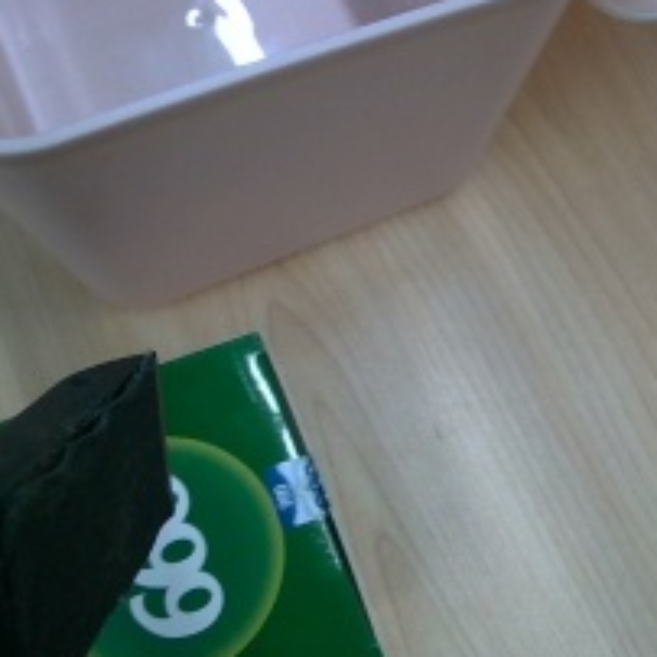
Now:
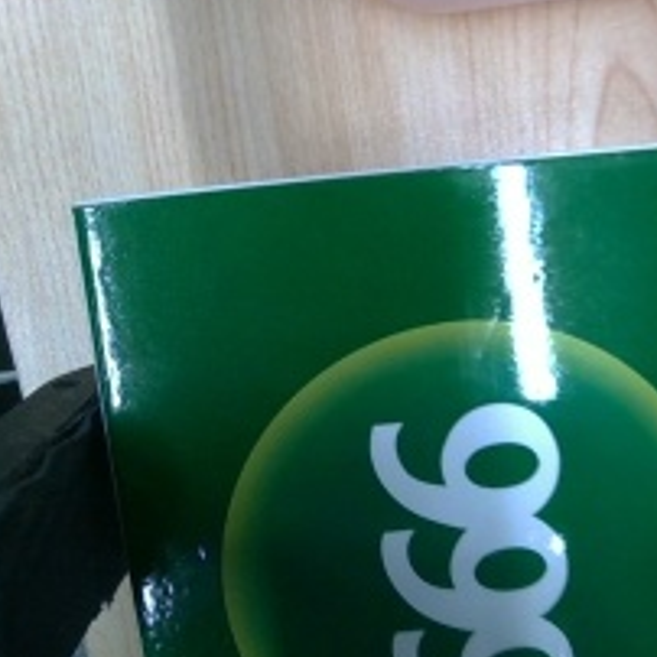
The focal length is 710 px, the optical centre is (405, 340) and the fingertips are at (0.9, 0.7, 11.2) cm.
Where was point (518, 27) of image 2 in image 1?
[210, 299]
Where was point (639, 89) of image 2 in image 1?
[288, 313]
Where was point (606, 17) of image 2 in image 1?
[259, 282]
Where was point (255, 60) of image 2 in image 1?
[59, 355]
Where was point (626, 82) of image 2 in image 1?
[280, 311]
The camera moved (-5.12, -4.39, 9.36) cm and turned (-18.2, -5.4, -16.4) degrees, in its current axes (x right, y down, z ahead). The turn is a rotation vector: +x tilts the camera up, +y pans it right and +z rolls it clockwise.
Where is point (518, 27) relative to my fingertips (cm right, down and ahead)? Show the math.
Same point in image 1: (210, 299)
Lens distortion: small
With the camera's turn undone = (210, 299) rotated by (18.2, 5.4, 16.4) degrees = (321, 18)
Disparity in x = 321 - 518 = -197 px
Pixels from centre = 321 - 405 = -84 px
Depth = (focal length * move right - pixels from centre * move ahead) / disparity = (710 * (-5.12) - (-84) * 9.36) / (-197) = (-3635.2 - (-786.24)) / (-197) = -2848.96 / (-197) = 14.5 cm
Right of the camera = (x - centre x) * depth / focal length = (518 - 405) * 14.5 / 710 = 2.3 cm
Down from the camera = (y - centre y) * depth / focal length = (27 - 340) * 14.5 / 710 = -6.4 cm
From the fingertips = (right, down, depth) - fingertips = (2.3, -6.4, 14.5) - (0.9, 0.7, 11.2) = (1.4, -7.1, 3.3) cm
Is that point where the fingertips would close? no
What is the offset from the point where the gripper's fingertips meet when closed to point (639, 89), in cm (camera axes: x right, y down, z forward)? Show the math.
Same point in image 1: (288, 313)
Lens distortion: small
With the camera's turn undone = (288, 313) rotated by (18.2, 5.4, 16.4) degrees = (396, 56)
Disparity in x = 396 - 639 = -243 px
Pixels from centre = 396 - 405 = -9 px
Depth = (focal length * move right - pixels from centre * move ahead) / disparity = (710 * (-5.12) - (-9) * 9.36) / (-243) = (-3635.2 - (-84.24)) / (-243) = -3550.96 / (-243) = 14.6 cm
Right of the camera = (x - centre x) * depth / focal length = (639 - 405) * 14.6 / 710 = 4.8 cm
Down from the camera = (y - centre y) * depth / focal length = (89 - 340) * 14.6 / 710 = -5.2 cm
From the fingertips = (right, down, depth) - fingertips = (4.8, -5.2, 14.6) - (0.9, 0.7, 11.2) = (3.9, -5.9, 3.4) cm
Is that point where the fingertips would close? no
